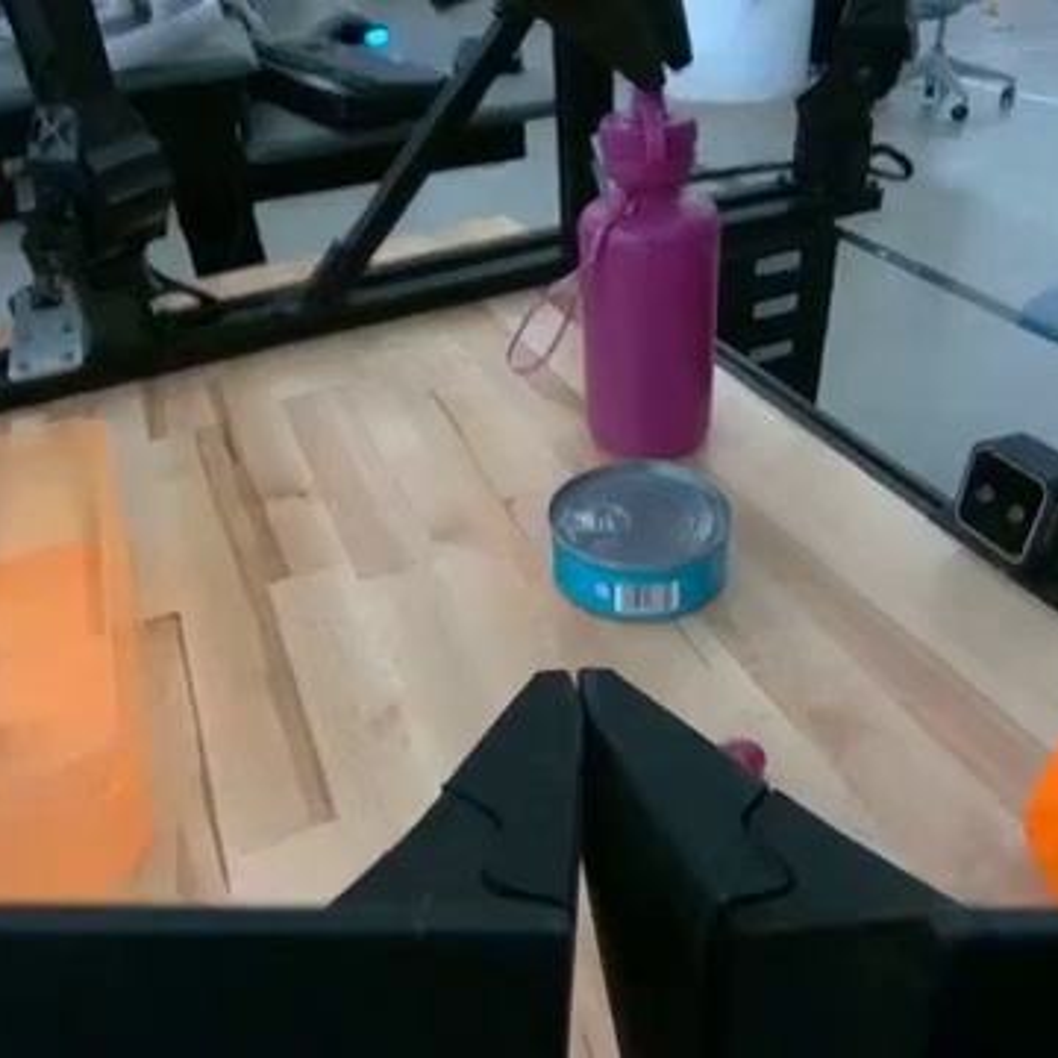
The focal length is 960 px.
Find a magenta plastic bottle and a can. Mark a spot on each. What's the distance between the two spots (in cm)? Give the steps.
Magenta plastic bottle: at (648, 224), depth: about 46.6 cm
Can: at (642, 512), depth: about 44.8 cm
Difference in the image plane: about 14.2 cm
Depth difference = 46.6 - 44.8 = 1.8 cm
Straight-line distance = sqrt(difference in the image plane^2 + depth difference^2) = sqrt(14.2^2 + 1.8^2) = 14.3 cm
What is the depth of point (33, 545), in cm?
51.5
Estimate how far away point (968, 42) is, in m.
4.602
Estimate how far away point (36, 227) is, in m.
0.613
